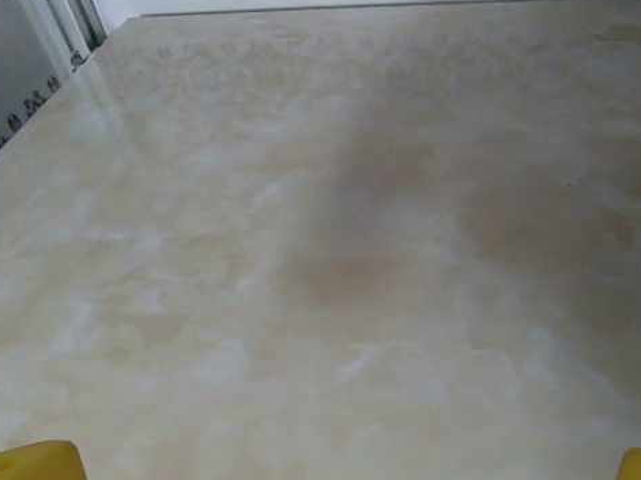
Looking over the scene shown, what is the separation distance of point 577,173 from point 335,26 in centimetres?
21.7

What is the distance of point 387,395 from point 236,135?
180mm

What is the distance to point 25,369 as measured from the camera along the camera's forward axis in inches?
7.91

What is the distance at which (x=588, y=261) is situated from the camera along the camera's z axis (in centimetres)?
20.2

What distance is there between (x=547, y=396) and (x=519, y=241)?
7.1 centimetres

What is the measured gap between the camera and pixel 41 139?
32.4 cm

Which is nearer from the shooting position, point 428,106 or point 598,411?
point 598,411

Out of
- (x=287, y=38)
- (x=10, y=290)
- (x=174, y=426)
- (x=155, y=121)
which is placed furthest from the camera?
(x=287, y=38)

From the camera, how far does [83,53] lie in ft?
1.527

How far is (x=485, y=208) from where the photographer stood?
0.232 m

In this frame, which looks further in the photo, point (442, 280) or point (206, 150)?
point (206, 150)

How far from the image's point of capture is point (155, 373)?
0.192 metres

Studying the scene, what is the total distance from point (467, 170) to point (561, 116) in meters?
0.067

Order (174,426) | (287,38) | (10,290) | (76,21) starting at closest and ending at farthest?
(174,426) → (10,290) → (287,38) → (76,21)

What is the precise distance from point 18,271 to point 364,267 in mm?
154

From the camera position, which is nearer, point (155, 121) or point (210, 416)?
point (210, 416)

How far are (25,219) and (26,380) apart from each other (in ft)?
0.333

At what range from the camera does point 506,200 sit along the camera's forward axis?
23.3 cm

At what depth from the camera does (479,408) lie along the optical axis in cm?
16.5

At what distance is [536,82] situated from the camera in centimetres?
30.1

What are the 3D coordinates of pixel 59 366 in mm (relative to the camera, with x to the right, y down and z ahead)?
(-97, 47, 200)

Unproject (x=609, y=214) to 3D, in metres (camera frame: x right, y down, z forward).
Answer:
(0.121, -0.011, 0.219)

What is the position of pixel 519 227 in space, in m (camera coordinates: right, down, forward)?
(0.083, -0.005, 0.220)
